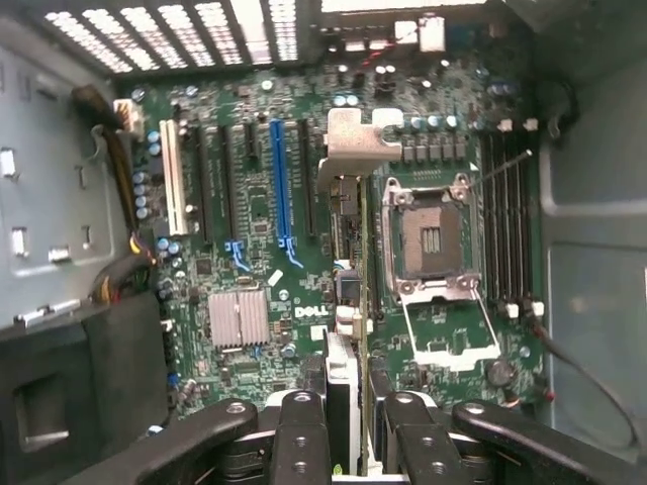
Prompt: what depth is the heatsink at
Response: 0.312m

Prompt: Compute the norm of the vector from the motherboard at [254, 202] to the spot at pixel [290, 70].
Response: 0.107m

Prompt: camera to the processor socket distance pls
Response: 0.319m

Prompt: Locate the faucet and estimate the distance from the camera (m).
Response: This photo doesn't show any faucet.

